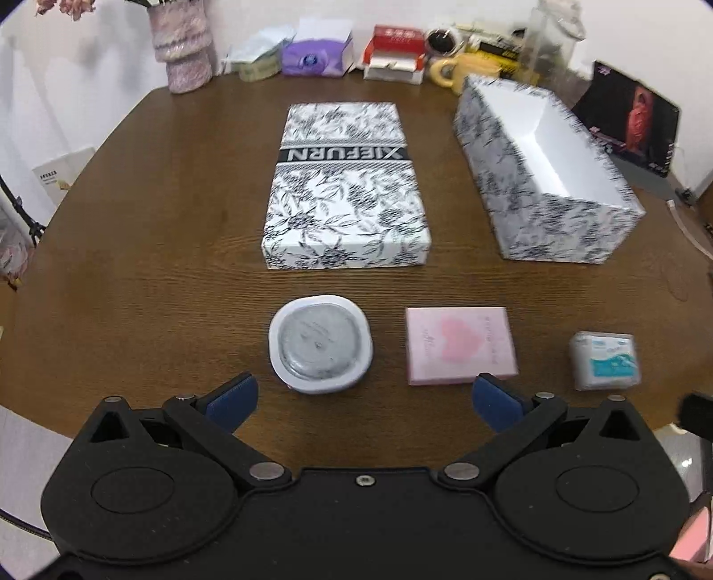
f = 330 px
foreground pick, the spot at pixel (403, 125) vs the round case at pixel (320, 343) ... round case at pixel (320, 343)
the spot at pixel (287, 38) distance to camera (inches) ... 21.0
the spot at pixel (156, 225) distance to camera (inches) ... 14.0
the spot at pixel (142, 172) depth value (inches) ... 16.2
the spot at pixel (215, 156) observed depth (inches) ... 16.7
